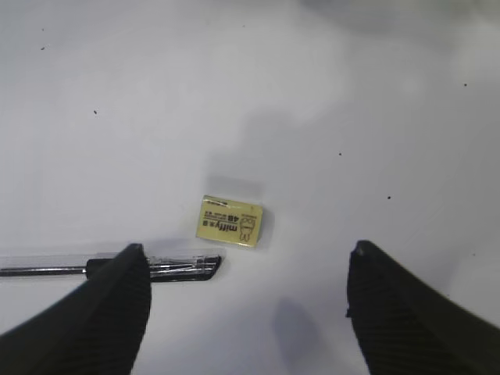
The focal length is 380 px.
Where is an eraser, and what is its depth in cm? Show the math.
Position in the image: (229, 222)
Edges: (198, 216), (261, 227)
Span in pixels = sqrt((261 - 198)**2 + (227 - 216)**2) = 64 px
True span ~ 3.3 cm
Distance from the camera = focal length * true span / span in pixels = 380 * 3.3 / 64 = 19.6 cm
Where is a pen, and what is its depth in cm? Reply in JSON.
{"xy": [182, 269], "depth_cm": 20.1}
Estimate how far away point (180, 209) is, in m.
0.210
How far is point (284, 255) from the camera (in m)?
0.210
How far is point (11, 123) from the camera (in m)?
0.211
